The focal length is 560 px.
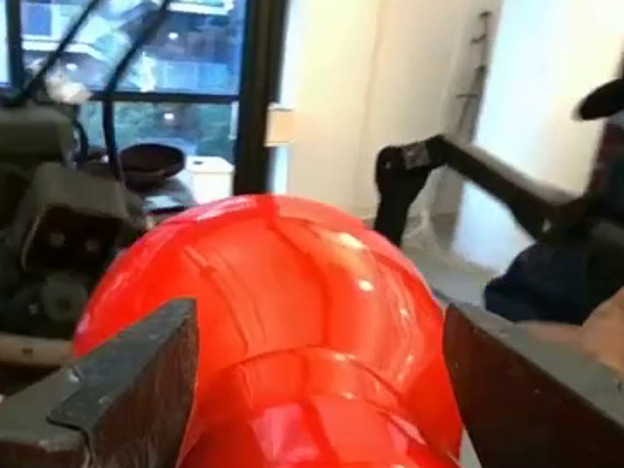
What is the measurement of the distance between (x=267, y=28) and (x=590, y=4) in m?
2.799

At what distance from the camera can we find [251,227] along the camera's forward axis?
0.125m

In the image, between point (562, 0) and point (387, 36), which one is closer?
point (562, 0)

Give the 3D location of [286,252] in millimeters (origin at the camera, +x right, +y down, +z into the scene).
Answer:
(-6, 4, 122)

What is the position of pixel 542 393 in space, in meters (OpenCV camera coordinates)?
(0.030, 0.021, 0.076)

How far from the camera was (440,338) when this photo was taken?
0.403 feet

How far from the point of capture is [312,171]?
344.8 cm

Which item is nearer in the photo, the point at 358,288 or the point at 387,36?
the point at 358,288

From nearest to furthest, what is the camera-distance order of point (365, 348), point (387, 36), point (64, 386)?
point (64, 386) < point (365, 348) < point (387, 36)

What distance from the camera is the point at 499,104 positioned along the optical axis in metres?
3.267

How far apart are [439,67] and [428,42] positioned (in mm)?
194

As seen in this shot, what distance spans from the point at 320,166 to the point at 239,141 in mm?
2742

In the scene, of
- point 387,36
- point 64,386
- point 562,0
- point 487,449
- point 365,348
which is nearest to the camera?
point 64,386

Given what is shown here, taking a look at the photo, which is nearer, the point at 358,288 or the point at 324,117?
the point at 358,288

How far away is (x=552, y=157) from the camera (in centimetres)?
313.2

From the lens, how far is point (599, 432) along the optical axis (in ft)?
0.218

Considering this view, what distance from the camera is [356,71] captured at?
3.360 m

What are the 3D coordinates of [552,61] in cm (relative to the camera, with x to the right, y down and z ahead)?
(125.0, -90.7, 303.2)

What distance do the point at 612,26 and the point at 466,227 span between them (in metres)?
1.329

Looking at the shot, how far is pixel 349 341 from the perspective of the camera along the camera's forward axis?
0.369ft

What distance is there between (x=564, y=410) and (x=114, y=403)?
0.181ft

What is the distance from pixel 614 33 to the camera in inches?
118.51

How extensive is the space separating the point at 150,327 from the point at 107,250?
0.190 m
